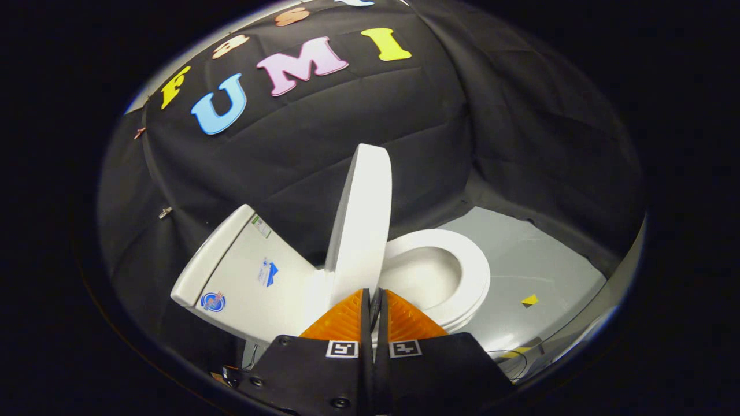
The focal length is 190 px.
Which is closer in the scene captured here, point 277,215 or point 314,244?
point 277,215

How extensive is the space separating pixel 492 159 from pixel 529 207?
362 mm

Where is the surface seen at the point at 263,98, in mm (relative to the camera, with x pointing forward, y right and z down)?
(551, -479, -577)

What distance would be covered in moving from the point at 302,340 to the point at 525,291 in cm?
74.9

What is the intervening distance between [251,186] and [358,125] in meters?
0.56

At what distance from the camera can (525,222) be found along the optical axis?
737 millimetres

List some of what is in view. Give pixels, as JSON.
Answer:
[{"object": "raised white toilet lid", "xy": [361, 222]}]

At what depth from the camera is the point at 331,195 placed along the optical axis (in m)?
0.85

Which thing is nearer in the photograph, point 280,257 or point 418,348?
point 418,348

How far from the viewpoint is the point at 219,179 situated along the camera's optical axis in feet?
2.11

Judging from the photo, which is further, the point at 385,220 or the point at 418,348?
the point at 385,220

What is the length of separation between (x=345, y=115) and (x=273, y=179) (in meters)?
0.44

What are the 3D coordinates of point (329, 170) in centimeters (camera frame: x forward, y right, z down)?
(79.0, -19.7, -22.5)

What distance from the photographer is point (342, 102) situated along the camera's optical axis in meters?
0.65

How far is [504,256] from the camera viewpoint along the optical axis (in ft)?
2.14

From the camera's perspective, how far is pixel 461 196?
1103 millimetres

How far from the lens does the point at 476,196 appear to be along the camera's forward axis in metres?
1.08

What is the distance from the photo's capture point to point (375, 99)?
0.67 m
